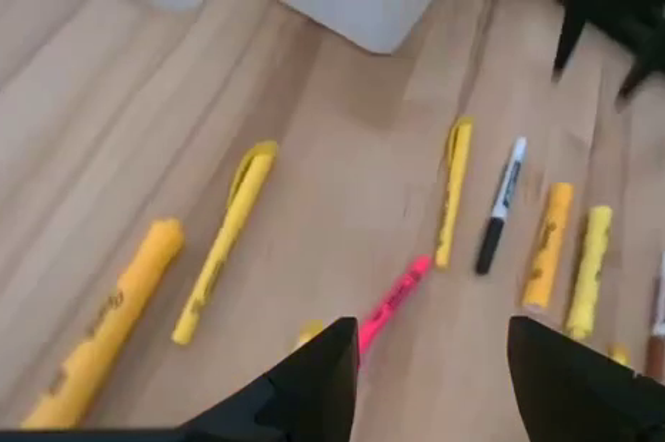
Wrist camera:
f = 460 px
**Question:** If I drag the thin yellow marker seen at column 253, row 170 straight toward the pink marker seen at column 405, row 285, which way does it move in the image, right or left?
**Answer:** right

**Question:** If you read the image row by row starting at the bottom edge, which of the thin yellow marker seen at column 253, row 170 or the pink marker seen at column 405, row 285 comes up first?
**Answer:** the pink marker

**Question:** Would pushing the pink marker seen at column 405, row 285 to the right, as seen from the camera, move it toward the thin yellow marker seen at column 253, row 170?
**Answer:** no

